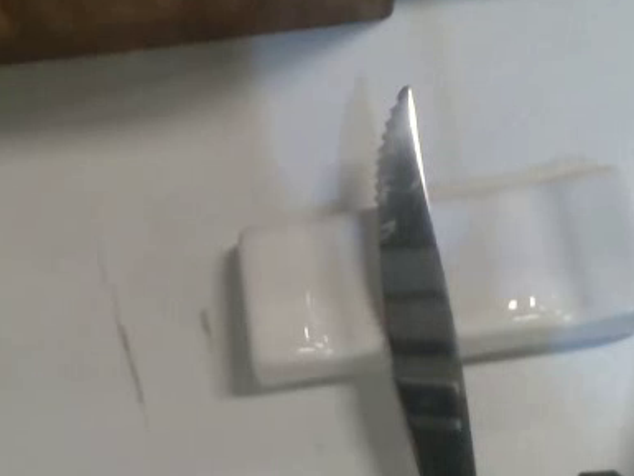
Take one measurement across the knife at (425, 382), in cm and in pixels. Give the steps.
Real span ≈ 1.8 cm
Endpoints: (395, 388), (463, 376)
Span in the image = √((463 − 395)² + (388 − 376)²) = 69 px
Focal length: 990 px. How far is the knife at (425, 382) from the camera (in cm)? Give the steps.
Distance = focal length × real span / span in the image = 990 × 1.8 / 69 = 25.8 cm
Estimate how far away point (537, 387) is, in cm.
27.1
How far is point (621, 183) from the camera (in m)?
0.26
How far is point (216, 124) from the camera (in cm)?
30.1
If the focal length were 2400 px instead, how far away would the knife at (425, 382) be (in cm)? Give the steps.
Distance = focal length × real span / span in the image = 2400 × 1.8 / 69 = 62.6 cm
